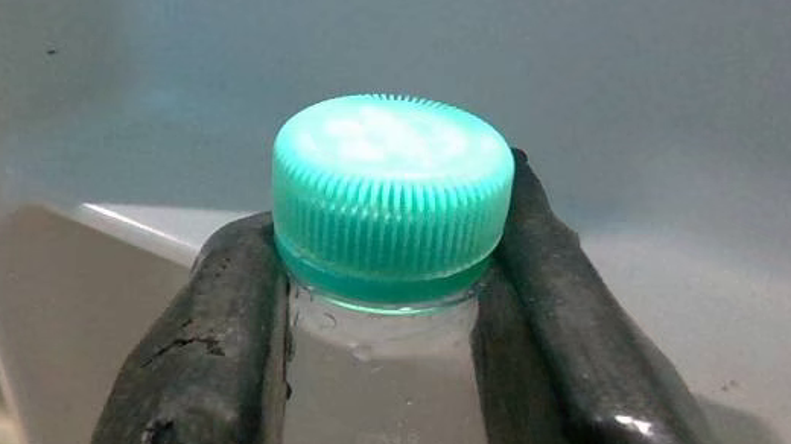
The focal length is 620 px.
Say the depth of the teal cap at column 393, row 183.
6.9cm
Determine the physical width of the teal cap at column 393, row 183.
2.9cm
